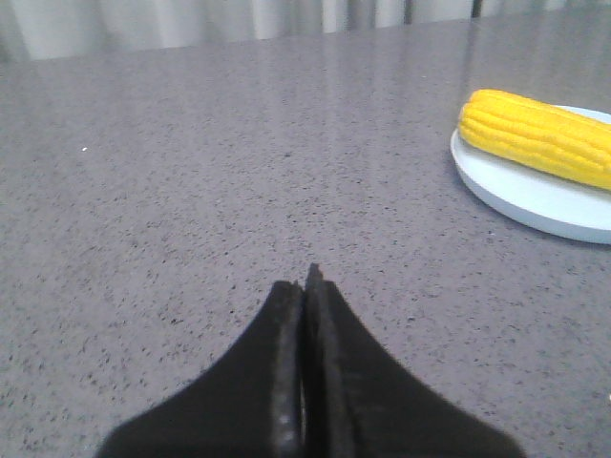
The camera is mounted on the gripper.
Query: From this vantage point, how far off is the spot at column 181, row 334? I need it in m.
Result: 0.265 m
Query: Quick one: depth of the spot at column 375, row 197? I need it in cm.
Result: 36.7 cm
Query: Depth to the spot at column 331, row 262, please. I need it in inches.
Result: 12.2 in
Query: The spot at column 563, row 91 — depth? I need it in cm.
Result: 51.9 cm
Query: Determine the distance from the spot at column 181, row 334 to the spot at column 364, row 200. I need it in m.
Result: 0.170 m
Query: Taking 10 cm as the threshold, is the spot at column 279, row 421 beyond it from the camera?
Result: no
